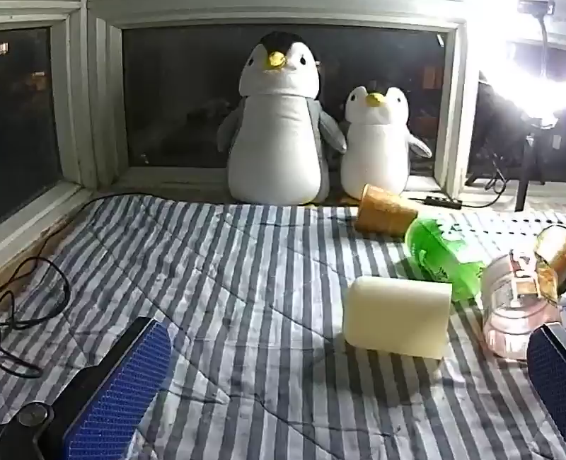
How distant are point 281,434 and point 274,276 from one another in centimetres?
24.2

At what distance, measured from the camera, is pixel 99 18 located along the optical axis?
719mm

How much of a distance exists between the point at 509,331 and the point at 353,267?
0.234 metres

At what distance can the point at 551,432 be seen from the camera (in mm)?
292

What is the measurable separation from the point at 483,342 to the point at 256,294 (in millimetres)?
261

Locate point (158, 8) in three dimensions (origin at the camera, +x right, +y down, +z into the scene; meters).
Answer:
(-0.241, -0.395, 0.701)

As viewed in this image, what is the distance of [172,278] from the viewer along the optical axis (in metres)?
0.537

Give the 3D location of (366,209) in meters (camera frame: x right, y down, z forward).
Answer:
(0.118, -0.028, 0.612)

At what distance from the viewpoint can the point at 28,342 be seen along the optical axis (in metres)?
0.410

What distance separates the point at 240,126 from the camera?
0.720m

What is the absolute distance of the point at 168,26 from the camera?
0.770m

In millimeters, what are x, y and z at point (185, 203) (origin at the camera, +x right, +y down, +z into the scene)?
(-164, -42, 715)

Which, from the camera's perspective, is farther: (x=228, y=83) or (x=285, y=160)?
(x=228, y=83)

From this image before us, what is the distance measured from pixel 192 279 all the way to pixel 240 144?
0.916ft

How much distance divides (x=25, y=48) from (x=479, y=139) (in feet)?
2.873

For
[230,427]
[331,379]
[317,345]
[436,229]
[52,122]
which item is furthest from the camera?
[52,122]

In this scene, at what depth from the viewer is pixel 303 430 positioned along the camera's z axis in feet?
1.084

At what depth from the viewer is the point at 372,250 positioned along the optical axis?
1.960 feet

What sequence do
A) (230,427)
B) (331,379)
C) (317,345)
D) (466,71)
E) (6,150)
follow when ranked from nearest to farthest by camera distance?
(230,427) → (331,379) → (317,345) → (6,150) → (466,71)

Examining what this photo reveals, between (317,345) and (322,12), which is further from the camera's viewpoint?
(322,12)

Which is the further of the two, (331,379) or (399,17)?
(399,17)

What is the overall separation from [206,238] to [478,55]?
1.703 ft

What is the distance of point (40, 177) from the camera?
751mm
